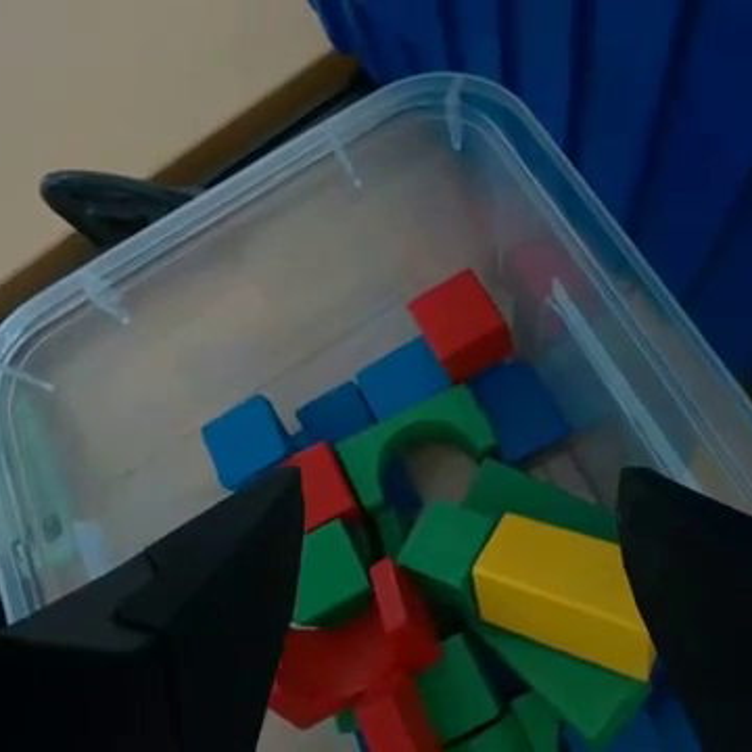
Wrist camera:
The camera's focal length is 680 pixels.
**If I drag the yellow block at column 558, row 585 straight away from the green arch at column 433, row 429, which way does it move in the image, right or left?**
right

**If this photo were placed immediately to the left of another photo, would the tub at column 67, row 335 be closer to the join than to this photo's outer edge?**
no

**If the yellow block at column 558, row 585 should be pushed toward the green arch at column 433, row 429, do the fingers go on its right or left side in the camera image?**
right

